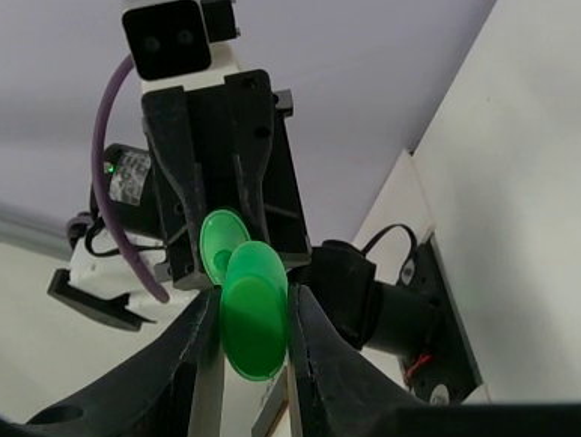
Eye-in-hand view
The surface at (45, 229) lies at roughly 817 mm from the camera.
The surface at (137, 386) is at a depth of 83 mm.
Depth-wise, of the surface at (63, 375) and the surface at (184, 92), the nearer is the surface at (184, 92).
